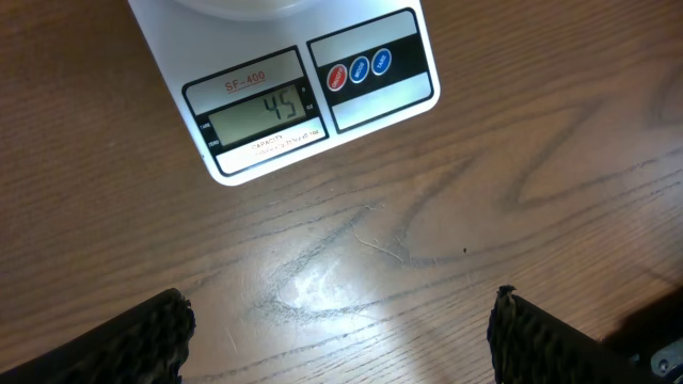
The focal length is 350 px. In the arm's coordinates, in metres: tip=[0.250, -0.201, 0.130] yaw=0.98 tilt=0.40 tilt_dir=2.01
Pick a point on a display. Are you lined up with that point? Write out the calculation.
Display: at (273, 110)
Spot straight below the gripper: (297, 220)
Error right in the image ≈ -0.015 m
Error up in the image ≈ 0.068 m
Image right, in the arm's axes = (cos(yaw), sin(yaw)) = (cos(0.98), sin(0.98)) = (0.557, 0.830)
Image up, in the arm's axes = (-sin(yaw), cos(yaw)) = (-0.830, 0.557)
Move = error right × image right + error up × image up = -0.015 × (0.557, 0.830) + 0.068 × (-0.830, 0.557) = (-0.065, 0.025) m
Goal = tip + move = (0.250, -0.201) + (-0.065, 0.025) = (0.185, -0.176) m
Distance to move = √((-0.065)² + 0.025²) = 0.070 m
Lined up (within 0.02 m)? 0.070 ≥ 0.02, so no
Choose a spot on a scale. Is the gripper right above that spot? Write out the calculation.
Scale: at (288, 83)
Spot straight below the gripper: (297, 220)
Error right in the image ≈ -0.007 m
Error up in the image ≈ 0.083 m
Image right, in the arm's axes = (cos(yaw), sin(yaw)) = (cos(0.98), sin(0.98)) = (0.557, 0.830)
Image up, in the arm's axes = (-sin(yaw), cos(yaw)) = (-0.830, 0.557)
Move = error right × image right + error up × image up = -0.007 × (0.557, 0.830) + 0.083 × (-0.830, 0.557) = (-0.073, 0.040) m
Goal = tip + move = (0.250, -0.201) + (-0.073, 0.040) = (0.177, -0.161) m
Distance to move = √((-0.073)² + 0.040²) = 0.083 m
Lined up (within 0.02 m)? 0.083 ≥ 0.02, so no
